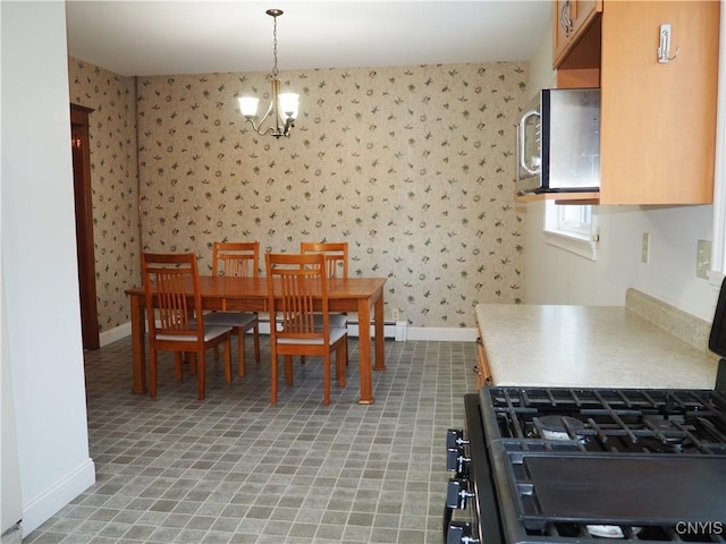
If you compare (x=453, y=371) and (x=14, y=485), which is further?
(x=453, y=371)

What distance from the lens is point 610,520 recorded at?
0.83 m

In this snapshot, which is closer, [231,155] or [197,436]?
[197,436]

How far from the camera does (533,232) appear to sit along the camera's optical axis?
521 centimetres

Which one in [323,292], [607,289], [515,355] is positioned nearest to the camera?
[515,355]

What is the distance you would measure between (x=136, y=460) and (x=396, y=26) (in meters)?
3.26

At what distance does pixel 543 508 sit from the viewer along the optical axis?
0.86 m

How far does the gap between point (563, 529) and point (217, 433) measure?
2.89 metres

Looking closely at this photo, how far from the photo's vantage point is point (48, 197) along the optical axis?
2.51 metres

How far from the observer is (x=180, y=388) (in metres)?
4.35

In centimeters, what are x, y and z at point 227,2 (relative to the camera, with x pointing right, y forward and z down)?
(-84, 385, -167)

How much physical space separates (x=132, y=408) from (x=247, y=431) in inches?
35.7

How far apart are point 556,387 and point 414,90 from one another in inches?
181

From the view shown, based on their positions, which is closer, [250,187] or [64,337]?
[64,337]

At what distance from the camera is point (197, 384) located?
434 centimetres

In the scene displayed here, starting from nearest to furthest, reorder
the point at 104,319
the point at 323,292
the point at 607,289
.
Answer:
the point at 607,289 → the point at 323,292 → the point at 104,319

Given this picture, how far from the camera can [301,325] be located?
3.92m

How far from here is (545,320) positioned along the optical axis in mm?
2326

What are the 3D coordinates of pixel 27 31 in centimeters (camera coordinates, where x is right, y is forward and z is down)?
(-128, 237, -92)

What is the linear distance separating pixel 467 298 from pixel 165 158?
325 centimetres

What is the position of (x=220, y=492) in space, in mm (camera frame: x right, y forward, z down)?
(-629, 2740, 975)

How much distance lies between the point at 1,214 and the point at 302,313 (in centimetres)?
199

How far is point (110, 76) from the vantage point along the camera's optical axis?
572cm
